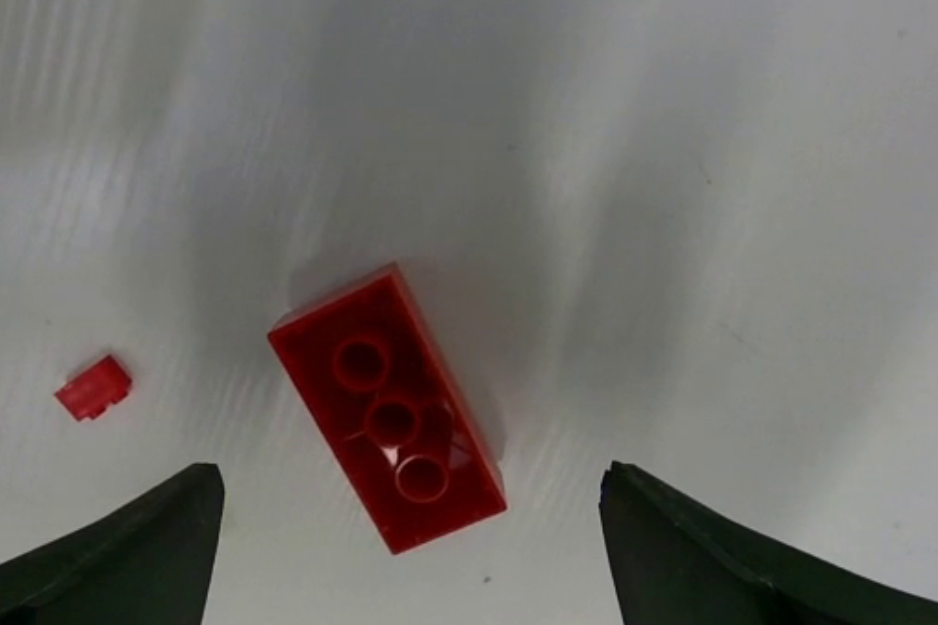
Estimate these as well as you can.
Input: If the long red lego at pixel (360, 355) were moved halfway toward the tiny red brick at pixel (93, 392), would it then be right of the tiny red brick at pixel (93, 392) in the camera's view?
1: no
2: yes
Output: 2: yes
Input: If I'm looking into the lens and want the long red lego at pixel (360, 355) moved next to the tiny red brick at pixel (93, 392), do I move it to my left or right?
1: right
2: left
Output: 1: right
